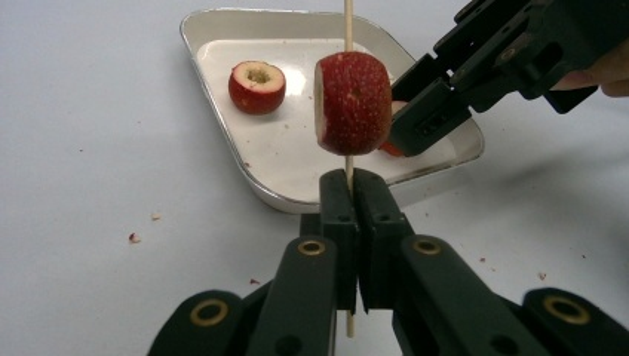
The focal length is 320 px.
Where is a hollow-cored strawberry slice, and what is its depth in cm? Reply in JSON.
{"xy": [255, 86], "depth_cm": 15.9}
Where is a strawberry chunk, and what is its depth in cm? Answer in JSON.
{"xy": [353, 103], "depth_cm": 7.8}
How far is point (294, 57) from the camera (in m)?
0.217
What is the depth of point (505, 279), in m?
0.154
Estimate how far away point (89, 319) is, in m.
0.100
